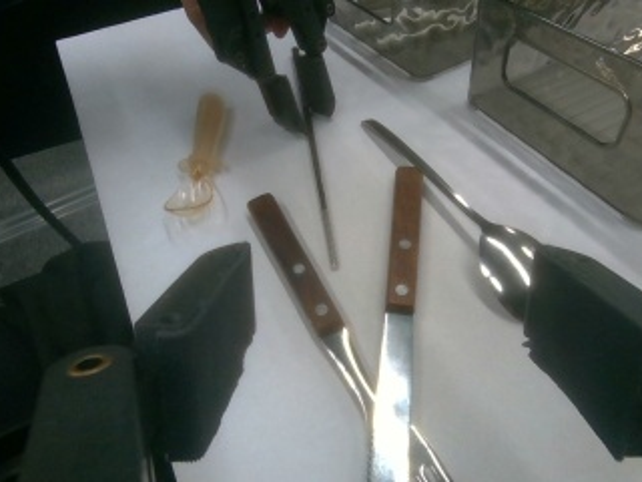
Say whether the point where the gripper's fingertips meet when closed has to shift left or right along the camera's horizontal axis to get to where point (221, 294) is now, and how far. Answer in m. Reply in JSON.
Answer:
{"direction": "left", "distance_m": 0.035}

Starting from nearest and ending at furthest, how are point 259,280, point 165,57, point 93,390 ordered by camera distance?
point 93,390, point 259,280, point 165,57

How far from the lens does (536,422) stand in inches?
6.47

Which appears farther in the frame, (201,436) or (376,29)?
(376,29)

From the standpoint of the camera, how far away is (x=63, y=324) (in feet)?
0.982

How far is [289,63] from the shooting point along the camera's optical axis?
0.371 meters

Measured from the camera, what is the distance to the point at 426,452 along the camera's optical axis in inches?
6.40

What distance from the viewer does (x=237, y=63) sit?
0.851 ft

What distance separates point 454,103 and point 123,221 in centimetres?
23.4

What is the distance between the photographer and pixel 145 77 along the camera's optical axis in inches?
15.09

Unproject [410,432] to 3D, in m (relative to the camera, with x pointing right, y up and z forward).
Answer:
(0.035, -0.075, 0.168)

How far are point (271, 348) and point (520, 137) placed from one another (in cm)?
19.9

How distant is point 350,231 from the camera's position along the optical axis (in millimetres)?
241

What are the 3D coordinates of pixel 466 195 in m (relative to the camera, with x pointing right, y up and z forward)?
(0.085, 0.026, 0.248)

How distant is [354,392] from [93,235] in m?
1.171

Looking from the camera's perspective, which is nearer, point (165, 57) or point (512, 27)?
point (512, 27)

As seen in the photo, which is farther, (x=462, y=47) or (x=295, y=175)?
(x=462, y=47)

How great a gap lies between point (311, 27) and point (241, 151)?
0.092 m

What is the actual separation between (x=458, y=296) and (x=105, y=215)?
21.4 cm

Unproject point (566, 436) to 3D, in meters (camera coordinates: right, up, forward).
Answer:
(0.094, -0.075, 0.159)

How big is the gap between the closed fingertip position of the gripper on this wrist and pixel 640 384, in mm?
60

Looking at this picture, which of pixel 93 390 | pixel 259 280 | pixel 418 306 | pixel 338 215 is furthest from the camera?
pixel 338 215

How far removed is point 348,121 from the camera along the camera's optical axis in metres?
0.308

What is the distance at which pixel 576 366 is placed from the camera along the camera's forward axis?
0.079 m

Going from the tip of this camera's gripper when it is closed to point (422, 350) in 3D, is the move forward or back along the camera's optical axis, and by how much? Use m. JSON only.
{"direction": "forward", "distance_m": 0.080}

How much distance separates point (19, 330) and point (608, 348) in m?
0.334

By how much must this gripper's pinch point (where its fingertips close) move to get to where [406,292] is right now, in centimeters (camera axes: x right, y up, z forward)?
(2.4, -1.8, 9.5)
